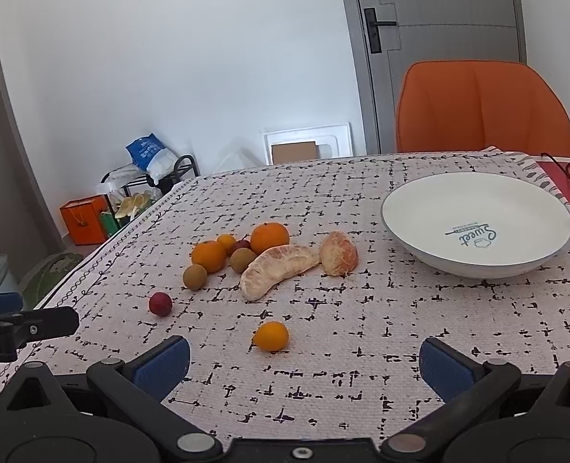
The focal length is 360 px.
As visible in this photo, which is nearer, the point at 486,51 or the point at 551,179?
the point at 551,179

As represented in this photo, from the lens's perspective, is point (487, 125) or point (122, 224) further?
point (122, 224)

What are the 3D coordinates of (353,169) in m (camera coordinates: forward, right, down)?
(0.601, 0.115, -0.107)

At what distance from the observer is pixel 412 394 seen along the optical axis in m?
0.21

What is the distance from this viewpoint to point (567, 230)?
264 mm

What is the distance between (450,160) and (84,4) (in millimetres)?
2410

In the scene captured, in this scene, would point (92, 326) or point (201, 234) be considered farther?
point (201, 234)

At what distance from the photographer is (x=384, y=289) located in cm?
31.1

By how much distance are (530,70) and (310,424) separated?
97.4 cm

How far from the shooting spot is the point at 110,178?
207.6 centimetres

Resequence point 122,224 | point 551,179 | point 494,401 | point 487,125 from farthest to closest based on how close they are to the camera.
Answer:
point 122,224, point 487,125, point 551,179, point 494,401

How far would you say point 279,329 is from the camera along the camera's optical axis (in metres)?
0.27

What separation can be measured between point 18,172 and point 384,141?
8.526ft

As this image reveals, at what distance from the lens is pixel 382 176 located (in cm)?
53.3

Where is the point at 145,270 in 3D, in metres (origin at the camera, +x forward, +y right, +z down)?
(0.431, -0.177, 0.048)

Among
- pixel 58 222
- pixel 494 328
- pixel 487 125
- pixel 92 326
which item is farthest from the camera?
pixel 58 222

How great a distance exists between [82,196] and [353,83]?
212.3 cm

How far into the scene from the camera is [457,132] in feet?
2.59

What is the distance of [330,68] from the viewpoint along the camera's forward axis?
167.8cm

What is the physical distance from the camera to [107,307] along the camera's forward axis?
0.37 meters

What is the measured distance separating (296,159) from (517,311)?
5.656 ft

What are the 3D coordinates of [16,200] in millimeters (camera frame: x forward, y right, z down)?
(2202, -2081, -273)

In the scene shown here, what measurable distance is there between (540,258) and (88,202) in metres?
2.63
